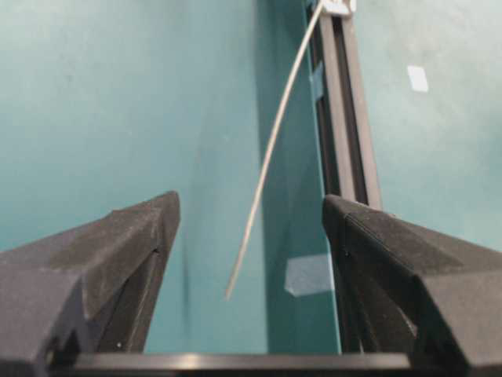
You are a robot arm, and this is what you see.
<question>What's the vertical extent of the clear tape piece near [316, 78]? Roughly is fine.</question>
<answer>0.03 meters</answer>
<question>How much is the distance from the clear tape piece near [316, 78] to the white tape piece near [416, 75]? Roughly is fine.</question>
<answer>0.09 meters</answer>
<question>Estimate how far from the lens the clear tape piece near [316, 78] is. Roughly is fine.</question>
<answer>0.27 meters</answer>
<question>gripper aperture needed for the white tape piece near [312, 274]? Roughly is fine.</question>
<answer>0.02 meters</answer>
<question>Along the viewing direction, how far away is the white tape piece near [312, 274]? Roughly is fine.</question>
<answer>0.24 meters</answer>
